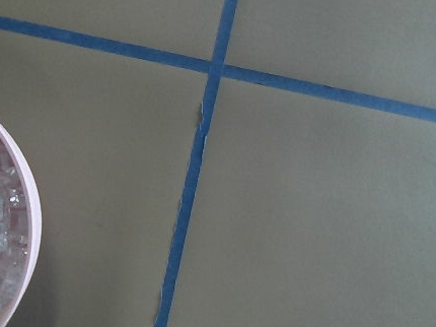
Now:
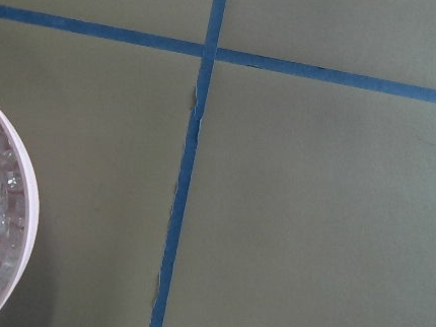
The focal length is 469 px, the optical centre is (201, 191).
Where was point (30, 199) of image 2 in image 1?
[34, 218]
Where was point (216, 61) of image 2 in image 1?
[223, 78]
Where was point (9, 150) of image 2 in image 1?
[12, 168]
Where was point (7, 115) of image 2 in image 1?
[10, 128]
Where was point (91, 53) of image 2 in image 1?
[97, 67]
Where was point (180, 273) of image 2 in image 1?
[183, 291]
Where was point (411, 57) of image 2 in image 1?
[419, 77]
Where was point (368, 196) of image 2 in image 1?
[373, 217]
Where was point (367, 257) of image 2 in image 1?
[371, 278]
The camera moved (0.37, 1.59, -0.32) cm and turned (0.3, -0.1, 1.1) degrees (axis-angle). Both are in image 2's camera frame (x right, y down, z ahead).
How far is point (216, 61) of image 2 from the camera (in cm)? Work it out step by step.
Same point in image 1: (223, 78)
Lens distortion: small
Corrected for the turn = (223, 78) rotated by (-0.3, 0.1, -1.1) degrees = (222, 80)
Parallax in y = 80 − 61 = 19 px
Pixels from centre = 80 − 191 = -111 px
Depth = (focal length × move down − pixels from centre × move ahead) ÷ parallax = (469 × 1.59 − (-111) × (-0.32)) ÷ 19 = (745.71 − 35.52) ÷ 19 = 710.19 ÷ 19 = 37.4 cm
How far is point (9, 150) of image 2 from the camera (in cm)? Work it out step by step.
Same point in image 1: (12, 168)
Lens distortion: small
Corrected for the turn = (12, 168) rotated by (-0.3, 0.1, -1.1) degrees = (13, 174)
Parallax in y = 174 − 150 = 24 px
Pixels from centre = 174 − 191 = -17 px
Depth = (focal length × move down − pixels from centre × move ahead) ÷ parallax = (469 × 1.59 − (-17) × (-0.32)) ÷ 24 = (745.71 − 5.44) ÷ 24 = 740.27 ÷ 24 = 30.8 cm
